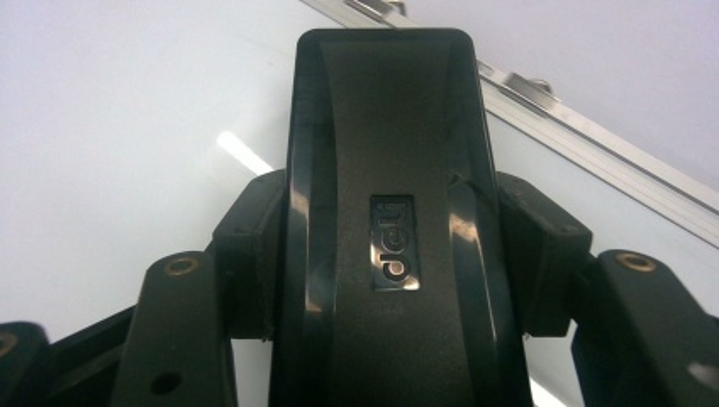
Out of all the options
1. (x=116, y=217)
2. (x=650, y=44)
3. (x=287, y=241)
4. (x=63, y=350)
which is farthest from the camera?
(x=650, y=44)

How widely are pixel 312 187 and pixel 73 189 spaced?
0.272 ft

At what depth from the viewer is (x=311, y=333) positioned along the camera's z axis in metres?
0.073

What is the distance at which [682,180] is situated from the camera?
0.121 meters

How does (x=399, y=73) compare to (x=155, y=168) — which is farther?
(x=155, y=168)

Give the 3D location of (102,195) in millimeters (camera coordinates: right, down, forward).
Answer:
(-79, -3, 113)

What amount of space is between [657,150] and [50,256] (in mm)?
202

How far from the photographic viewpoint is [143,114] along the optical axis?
0.410ft

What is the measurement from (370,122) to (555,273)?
0.171ft

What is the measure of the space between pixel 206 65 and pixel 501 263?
0.399 ft

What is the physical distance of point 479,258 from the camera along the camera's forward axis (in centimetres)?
7.8

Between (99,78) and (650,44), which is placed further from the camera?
(650,44)

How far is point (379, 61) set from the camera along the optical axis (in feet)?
0.319

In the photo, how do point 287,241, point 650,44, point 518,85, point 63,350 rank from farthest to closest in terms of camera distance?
point 650,44
point 518,85
point 287,241
point 63,350

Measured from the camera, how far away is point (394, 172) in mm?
85

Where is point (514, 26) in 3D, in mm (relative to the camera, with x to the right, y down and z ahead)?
(66, -75, 153)

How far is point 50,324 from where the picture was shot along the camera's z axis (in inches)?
3.87

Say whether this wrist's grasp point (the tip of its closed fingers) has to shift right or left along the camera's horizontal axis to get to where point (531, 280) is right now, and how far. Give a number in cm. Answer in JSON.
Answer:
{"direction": "right", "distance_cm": 2.6}

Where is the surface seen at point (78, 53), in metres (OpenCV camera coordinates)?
(-0.102, -0.055, 0.134)

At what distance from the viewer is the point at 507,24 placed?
154mm

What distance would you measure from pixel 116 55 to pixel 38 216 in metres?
0.064

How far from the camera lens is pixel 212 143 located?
122 mm

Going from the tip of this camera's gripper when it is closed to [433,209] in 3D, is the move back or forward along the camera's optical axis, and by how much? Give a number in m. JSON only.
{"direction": "back", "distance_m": 0.030}

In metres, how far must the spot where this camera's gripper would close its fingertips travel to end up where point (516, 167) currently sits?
0.049

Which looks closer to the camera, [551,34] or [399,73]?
[399,73]

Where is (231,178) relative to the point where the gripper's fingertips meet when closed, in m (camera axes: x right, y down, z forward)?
(-0.049, -0.016, 0.005)
